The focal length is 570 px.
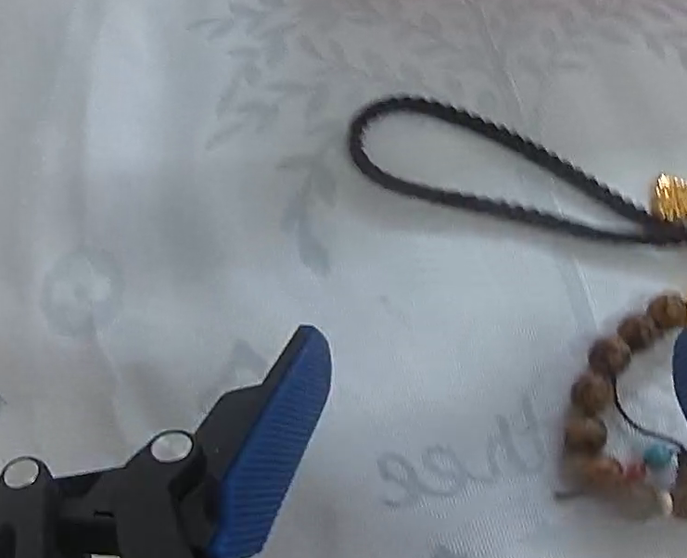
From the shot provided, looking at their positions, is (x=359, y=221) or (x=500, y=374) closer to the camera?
(x=500, y=374)

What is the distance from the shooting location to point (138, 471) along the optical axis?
0.080 m

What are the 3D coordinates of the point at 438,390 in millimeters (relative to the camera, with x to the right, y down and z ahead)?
(24, 30, 150)

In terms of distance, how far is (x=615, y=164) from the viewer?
0.163 m

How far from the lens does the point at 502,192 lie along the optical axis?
0.165m

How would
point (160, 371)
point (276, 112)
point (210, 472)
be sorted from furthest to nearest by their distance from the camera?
point (276, 112)
point (160, 371)
point (210, 472)

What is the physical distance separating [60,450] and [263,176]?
0.110 metres

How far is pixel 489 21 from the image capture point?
0.188m

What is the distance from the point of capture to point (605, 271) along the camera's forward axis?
153 mm

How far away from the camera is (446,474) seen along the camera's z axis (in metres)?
0.142

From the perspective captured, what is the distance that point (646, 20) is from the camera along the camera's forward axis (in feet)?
0.593

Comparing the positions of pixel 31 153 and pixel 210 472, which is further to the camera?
pixel 31 153

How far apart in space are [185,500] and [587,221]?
13.6 centimetres

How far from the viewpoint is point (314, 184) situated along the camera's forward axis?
0.571ft

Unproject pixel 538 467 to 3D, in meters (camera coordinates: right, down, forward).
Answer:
(0.048, 0.051, 0.139)

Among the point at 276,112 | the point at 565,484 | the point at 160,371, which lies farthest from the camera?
the point at 276,112

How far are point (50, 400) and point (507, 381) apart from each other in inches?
5.55

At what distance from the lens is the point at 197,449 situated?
8.3cm

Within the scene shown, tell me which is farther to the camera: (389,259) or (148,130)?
(148,130)

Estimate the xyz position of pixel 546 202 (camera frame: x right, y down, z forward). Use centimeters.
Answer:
(6.1, -2.3, 16.2)

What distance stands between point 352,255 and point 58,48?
0.541 feet

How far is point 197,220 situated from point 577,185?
0.119 m

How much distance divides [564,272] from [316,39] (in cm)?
11.9
